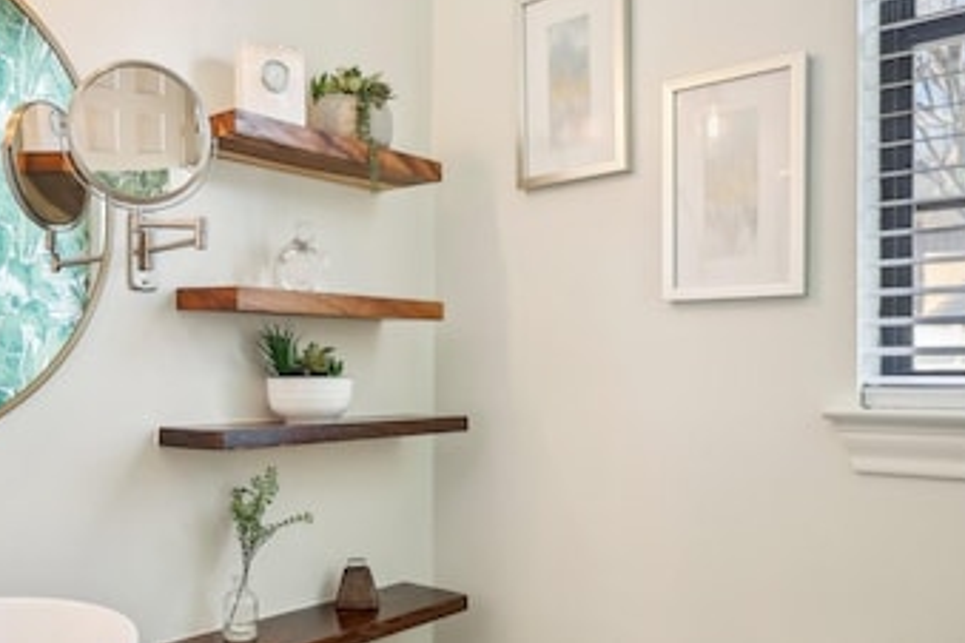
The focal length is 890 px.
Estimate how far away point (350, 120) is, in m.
1.606
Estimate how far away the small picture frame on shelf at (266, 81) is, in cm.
149.6
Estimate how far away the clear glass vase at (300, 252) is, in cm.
158.0
